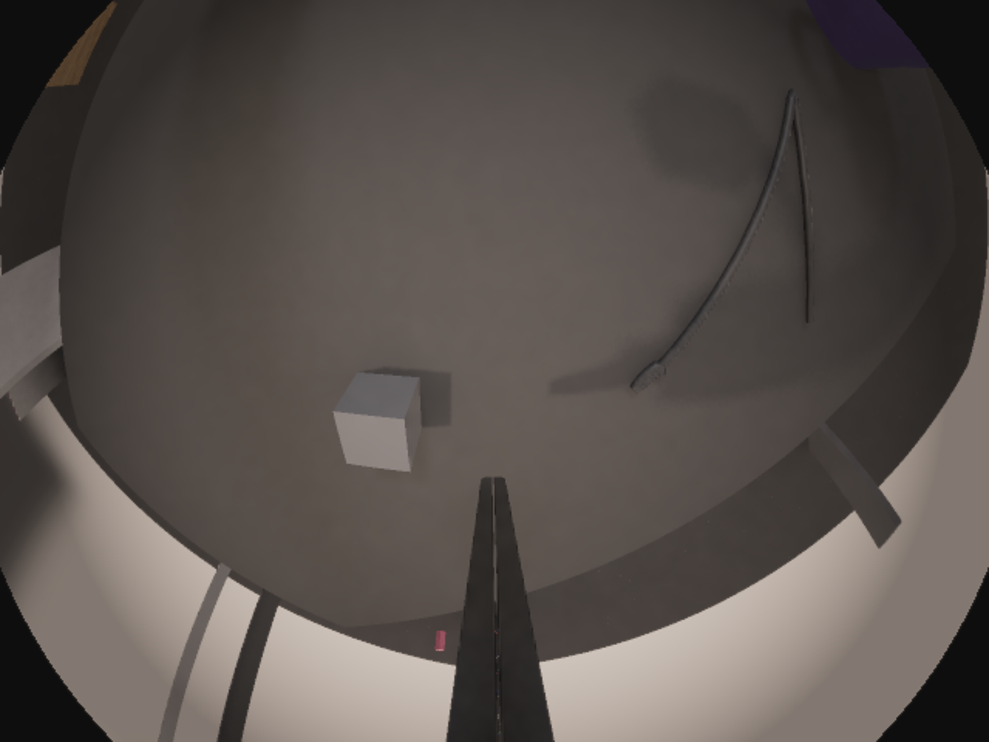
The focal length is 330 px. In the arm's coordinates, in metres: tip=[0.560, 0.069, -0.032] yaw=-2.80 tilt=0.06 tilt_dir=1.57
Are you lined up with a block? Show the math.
Block: at (380, 421)
Going straight down, the gripper lands at: (493, 396)
Error right in the image ~ -0.048 m
Error up in the image ~ 0.009 m (measured parallel to the ground, though from here the point appears below the landing spot)
Image right, in the arm's axes = (cos(yaw), sin(yaw)) = (cos(-2.80), sin(-2.80)) = (-0.942, -0.335)
Image up, in the arm's axes = (-sin(yaw), cos(yaw)) = (0.335, -0.942)
Move = error right * image right + error up * image up = -0.048 * (-0.942, -0.335) + 0.009 * (0.335, -0.942) = (0.048, 0.008) m
Goal = tip + move = (0.560, 0.069) + (0.048, 0.008) = (0.608, 0.077) m
Distance to move = sqrt(0.048**2 + 0.008**2) = 0.049 m
Lined up (within 0.02 m)? 0.049 >= 0.02, so no
